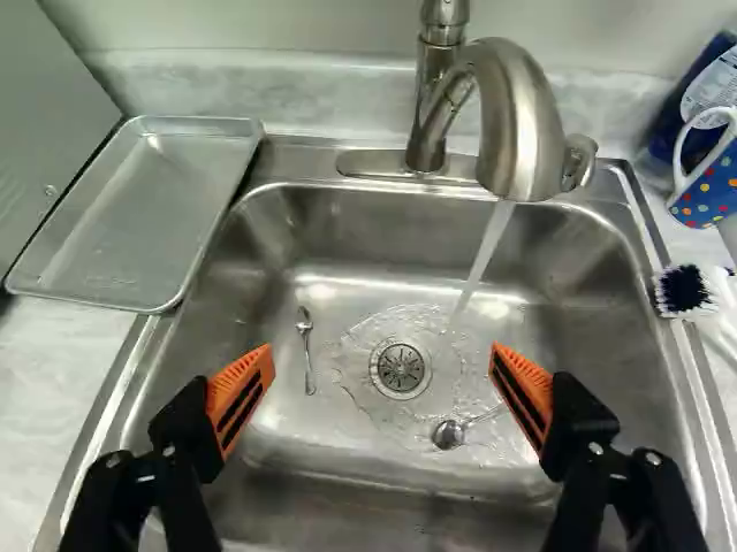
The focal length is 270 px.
Relative to the camera, the spot at pixel 542,158 sits at a depth of 15.5 centimetres.
The straight-line distance between the faucet located at 525,127 and the sink located at 344,447 is 47.5 centimetres.
The depth of the sink located at 344,447 is 44.3 centimetres.
Of the spot at pixel 116,253 and the faucet located at 525,127, the one sitting further away is the spot at pixel 116,253.
